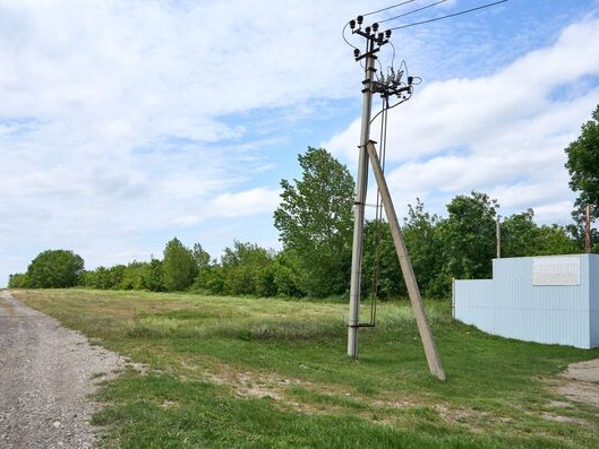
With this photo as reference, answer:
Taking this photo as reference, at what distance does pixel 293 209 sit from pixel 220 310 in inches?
790

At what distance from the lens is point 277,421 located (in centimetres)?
700

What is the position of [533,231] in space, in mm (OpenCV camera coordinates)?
(17782, 519, 41974)

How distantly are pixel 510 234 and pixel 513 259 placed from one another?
1566 centimetres

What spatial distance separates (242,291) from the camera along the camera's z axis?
6164 centimetres

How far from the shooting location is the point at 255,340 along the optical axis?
1683cm

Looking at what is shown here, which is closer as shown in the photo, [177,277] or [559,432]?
[559,432]

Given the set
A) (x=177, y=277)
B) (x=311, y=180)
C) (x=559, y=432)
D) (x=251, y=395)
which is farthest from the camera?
(x=177, y=277)

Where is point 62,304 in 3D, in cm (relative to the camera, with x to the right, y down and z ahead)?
(-1415, 481, 3287)

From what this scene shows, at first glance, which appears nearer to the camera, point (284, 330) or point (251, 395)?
point (251, 395)

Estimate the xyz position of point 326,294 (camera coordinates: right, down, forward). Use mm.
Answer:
(2336, 6051, 47518)

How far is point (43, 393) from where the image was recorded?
8.44 m

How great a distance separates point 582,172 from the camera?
87.2ft

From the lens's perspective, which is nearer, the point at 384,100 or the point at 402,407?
the point at 402,407

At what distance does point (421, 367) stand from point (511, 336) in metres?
8.82

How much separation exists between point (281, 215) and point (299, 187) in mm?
2980

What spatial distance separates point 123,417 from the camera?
680 centimetres

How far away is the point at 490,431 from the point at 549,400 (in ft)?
12.5

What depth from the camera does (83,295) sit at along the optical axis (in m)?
52.0

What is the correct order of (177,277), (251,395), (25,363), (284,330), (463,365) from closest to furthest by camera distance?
(251,395), (25,363), (463,365), (284,330), (177,277)

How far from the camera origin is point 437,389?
11.0 m

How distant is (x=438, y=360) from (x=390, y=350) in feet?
17.9

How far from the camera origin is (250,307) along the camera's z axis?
3545 centimetres
